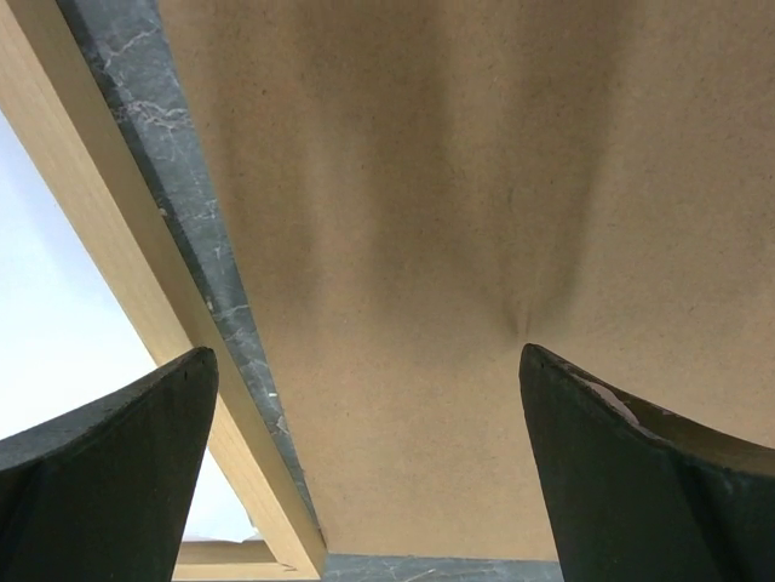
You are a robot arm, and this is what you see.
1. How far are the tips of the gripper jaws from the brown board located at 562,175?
7.1 cm
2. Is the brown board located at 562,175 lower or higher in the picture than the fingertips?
Higher
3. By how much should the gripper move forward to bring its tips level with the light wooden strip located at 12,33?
2.9 cm
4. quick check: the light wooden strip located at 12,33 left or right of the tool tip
Left
